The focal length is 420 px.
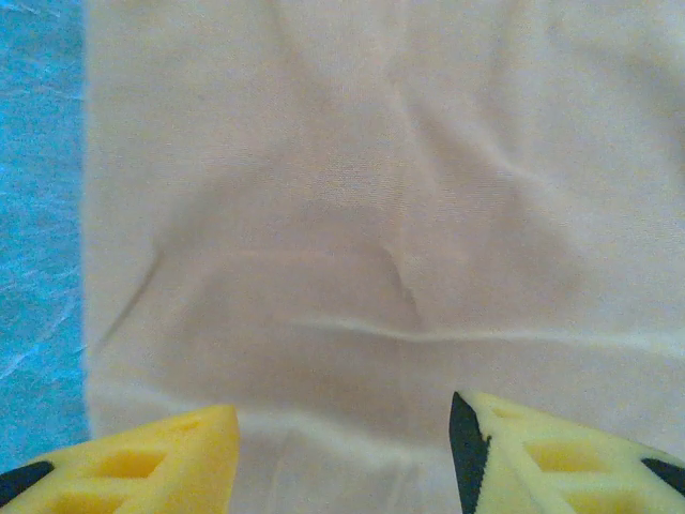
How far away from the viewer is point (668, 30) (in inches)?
4.52

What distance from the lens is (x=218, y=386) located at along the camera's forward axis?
12.8 cm

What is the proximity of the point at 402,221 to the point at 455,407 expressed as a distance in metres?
0.055

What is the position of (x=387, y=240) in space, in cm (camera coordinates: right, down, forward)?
(1.5, -0.5, 12.2)

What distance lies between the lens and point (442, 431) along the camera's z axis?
129 mm

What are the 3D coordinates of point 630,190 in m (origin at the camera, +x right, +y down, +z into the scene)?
(0.084, -0.020, 0.120)

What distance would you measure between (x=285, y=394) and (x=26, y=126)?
0.108 meters

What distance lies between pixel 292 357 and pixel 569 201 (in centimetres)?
9.3

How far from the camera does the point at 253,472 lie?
13.1 centimetres

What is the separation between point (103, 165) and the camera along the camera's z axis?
0.396 ft

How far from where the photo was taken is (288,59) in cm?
11.7

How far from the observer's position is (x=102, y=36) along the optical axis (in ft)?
0.383

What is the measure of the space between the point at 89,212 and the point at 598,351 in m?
0.157

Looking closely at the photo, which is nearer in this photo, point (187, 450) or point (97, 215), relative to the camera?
point (187, 450)

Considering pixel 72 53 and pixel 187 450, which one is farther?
pixel 72 53

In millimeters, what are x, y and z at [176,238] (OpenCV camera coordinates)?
(-47, -6, 123)

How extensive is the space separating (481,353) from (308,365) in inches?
2.04

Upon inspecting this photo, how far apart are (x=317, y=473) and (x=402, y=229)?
8.0cm

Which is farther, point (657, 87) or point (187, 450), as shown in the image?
point (657, 87)

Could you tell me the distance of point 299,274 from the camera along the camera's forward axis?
0.124 meters

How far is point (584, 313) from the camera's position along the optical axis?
4.89 inches
